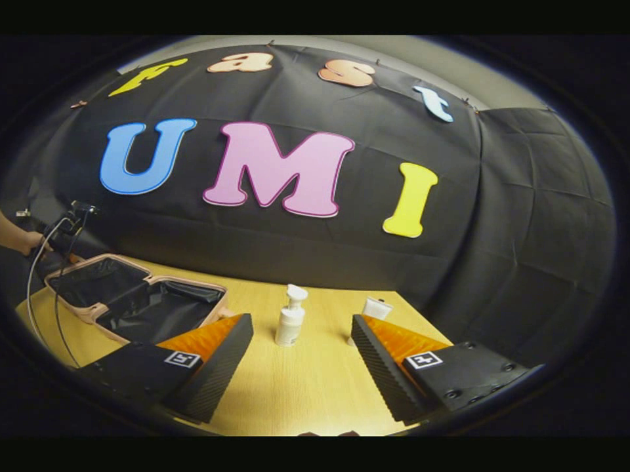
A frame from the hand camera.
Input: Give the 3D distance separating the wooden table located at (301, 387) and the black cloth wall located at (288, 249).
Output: 45.1 cm
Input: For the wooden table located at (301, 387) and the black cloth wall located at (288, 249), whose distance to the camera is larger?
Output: the black cloth wall
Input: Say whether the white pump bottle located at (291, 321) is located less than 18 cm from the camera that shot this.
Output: nope
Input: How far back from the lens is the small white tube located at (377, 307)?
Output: 37.4 cm
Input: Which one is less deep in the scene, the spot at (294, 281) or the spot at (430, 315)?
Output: the spot at (294, 281)
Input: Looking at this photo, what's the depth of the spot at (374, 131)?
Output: 52.0 cm
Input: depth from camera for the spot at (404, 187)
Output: 59.7 cm
